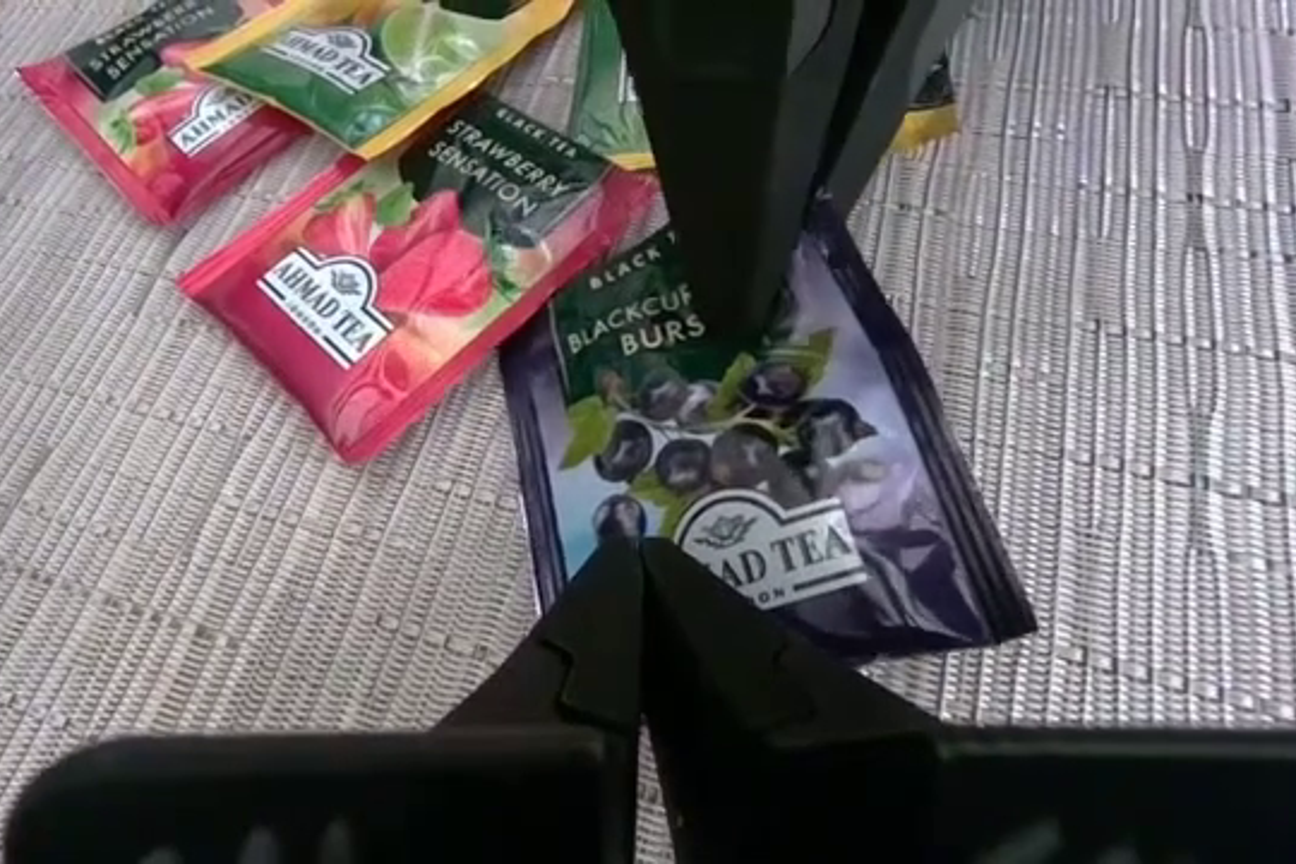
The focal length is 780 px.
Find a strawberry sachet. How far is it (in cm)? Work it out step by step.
Position in the image: (402, 265)
Endpoints: (271, 373), (547, 128)
Size in the image = sqrt((547 - 271)**2 + (373 - 128)**2) = 369 px
Actual size ~ 7.4 cm
Depth = focal length * actual size / size in the image = 780 * 7.4 / 369 = 15.6 cm
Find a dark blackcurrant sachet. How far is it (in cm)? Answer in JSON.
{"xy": [759, 447], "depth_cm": 10.3}
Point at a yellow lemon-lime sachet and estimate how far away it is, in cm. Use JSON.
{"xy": [358, 63], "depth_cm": 17.4}
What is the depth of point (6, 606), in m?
0.13
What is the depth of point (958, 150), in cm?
14.5
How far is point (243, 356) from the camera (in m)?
0.15
